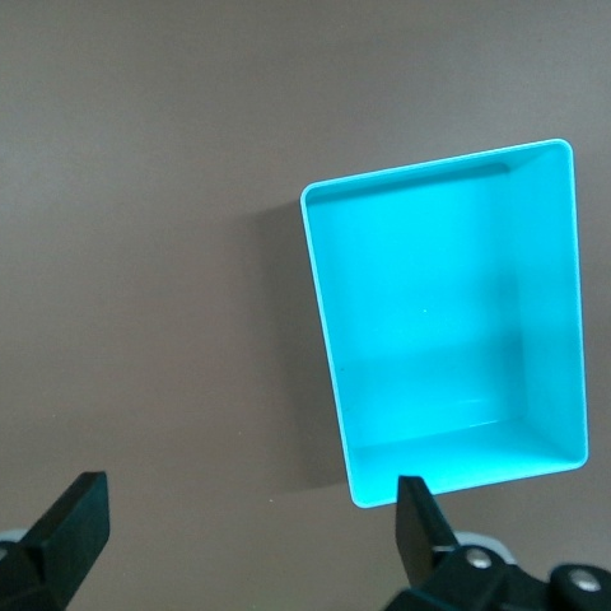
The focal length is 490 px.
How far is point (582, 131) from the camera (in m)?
0.52
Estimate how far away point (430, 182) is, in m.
0.52
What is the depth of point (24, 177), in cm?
51.0
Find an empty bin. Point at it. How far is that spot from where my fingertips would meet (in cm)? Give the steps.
Where the fingertips would meet: pixel (257, 486), depth ≈ 16.4 cm
Empty bin: pixel (439, 318), depth ≈ 55.4 cm
Ahead = object depth - fingertip depth = 55.4 - 16.4 = 39.0 cm
Right of the fingertips ≈ 18.0 cm
Down from the fingertips ≈ -4.7 cm
Total distance = √(ahead² + right² + down²) = √(39.0² + 18.0² + (-4.7)²) = 43.2 cm
